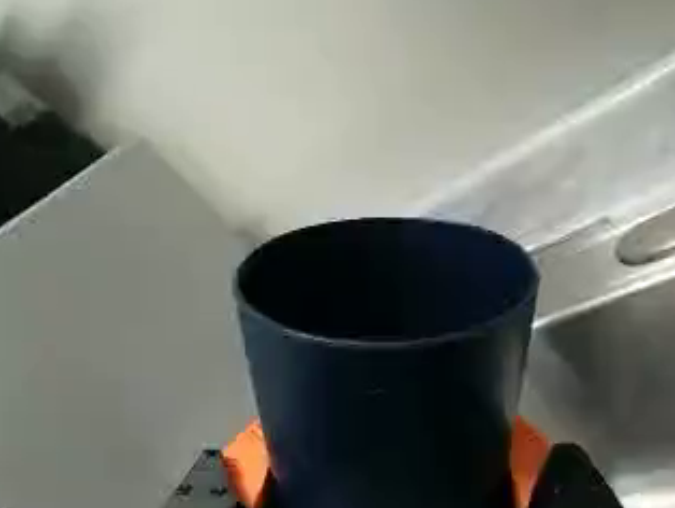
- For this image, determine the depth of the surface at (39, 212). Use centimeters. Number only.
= 45.8
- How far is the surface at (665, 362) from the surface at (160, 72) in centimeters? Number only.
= 57.2
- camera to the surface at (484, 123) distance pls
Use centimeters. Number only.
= 50.5
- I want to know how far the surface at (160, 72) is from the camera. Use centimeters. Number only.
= 60.4
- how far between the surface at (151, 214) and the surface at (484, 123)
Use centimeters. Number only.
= 33.5
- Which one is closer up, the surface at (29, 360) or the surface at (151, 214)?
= surface at (29, 360)
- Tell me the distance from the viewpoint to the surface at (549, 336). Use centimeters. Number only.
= 41.3
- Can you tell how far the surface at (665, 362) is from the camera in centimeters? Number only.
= 38.3
